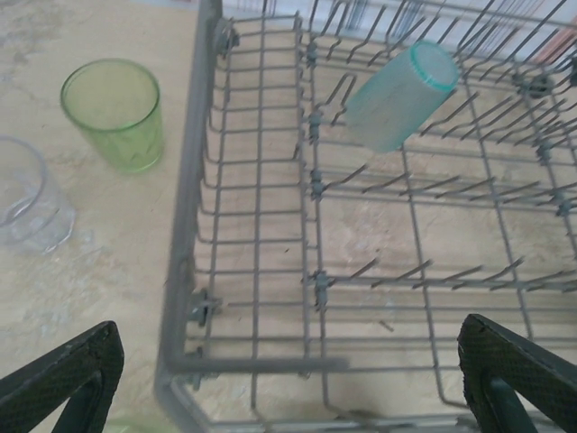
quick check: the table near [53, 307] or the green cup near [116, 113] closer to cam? The table.
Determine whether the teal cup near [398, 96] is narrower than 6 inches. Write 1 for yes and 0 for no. 1
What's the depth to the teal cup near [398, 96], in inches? 13.4 inches.
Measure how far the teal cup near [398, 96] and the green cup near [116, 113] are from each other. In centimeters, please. 30.0 centimeters.
